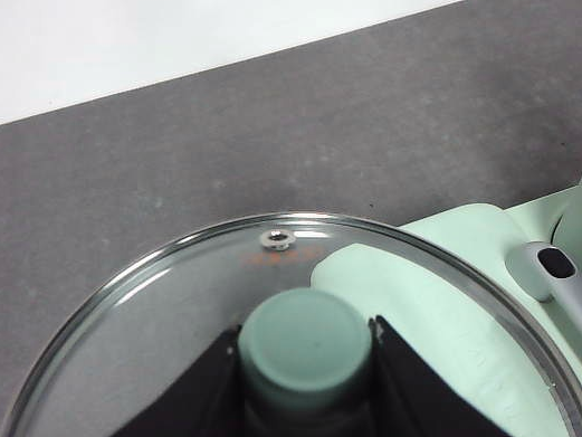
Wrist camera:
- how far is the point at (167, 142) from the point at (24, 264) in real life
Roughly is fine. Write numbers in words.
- Eight inches
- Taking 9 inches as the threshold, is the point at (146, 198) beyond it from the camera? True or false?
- True
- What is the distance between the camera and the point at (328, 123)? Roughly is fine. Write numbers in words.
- Twenty-three inches
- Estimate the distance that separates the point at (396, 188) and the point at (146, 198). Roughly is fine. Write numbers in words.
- Ten inches
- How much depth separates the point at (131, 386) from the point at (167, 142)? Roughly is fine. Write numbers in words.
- Seventeen inches
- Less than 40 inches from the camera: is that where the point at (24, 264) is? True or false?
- True
